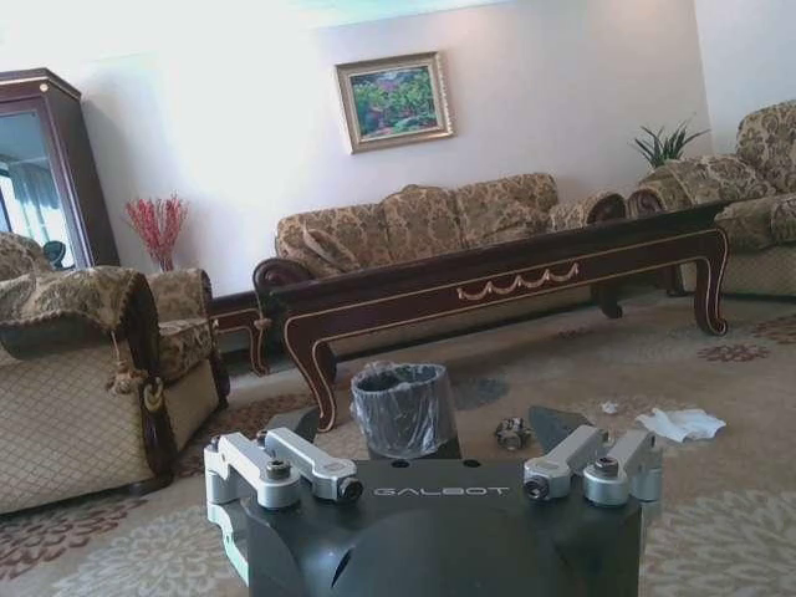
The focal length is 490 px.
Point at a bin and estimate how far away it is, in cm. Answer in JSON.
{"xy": [401, 408], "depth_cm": 104.6}
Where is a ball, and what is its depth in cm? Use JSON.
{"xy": [510, 437], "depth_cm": 122.7}
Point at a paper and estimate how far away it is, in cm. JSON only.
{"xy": [678, 424], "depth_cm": 116.3}
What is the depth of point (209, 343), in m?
2.048
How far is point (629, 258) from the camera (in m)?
1.788
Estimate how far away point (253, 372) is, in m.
3.064
